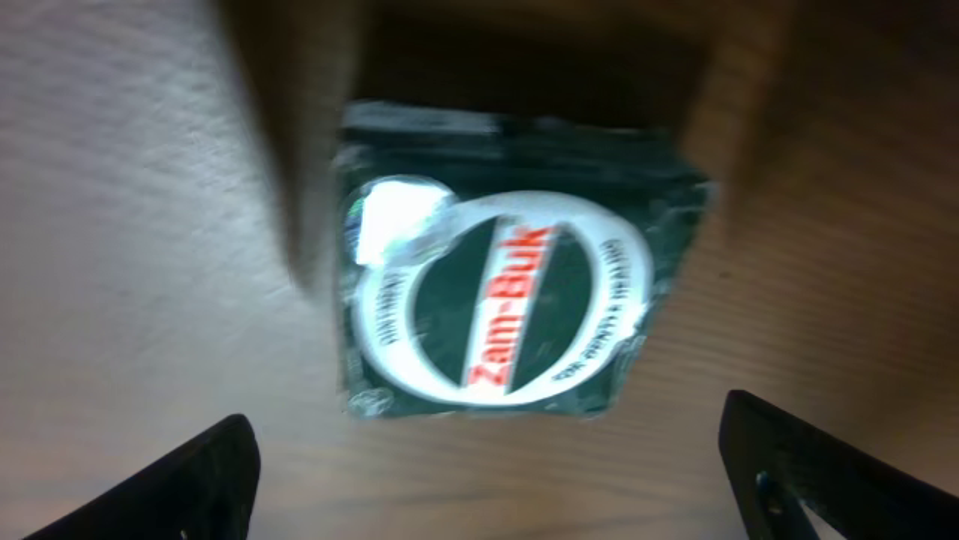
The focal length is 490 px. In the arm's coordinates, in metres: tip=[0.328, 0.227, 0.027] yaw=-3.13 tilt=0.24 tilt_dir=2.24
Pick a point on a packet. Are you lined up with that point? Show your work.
Packet: at (502, 306)
Going straight down, the gripper lands at: (467, 407)
Error right in the image ≈ 0.006 m
Error up in the image ≈ 0.027 m
Image right, in the arm's axes = (cos(yaw), sin(yaw)) = (cos(-3.13), sin(-3.13)) = (-1.000, -0.012)
Image up, in the arm's axes = (-sin(yaw), cos(yaw)) = (0.012, -1.000)
Move = error right × image right + error up × image up = 0.006 × (-1.000, -0.012) + 0.027 × (0.012, -1.000) = (-0.006, -0.027) m
Target = tip + move = (0.328, 0.227) + (-0.006, -0.027) = (0.322, 0.200) m
Length of the move = √((-0.006)² + (-0.027)²) = 0.028 m
Lined up (within 0.02 m)? 0.028 ≥ 0.02, so no
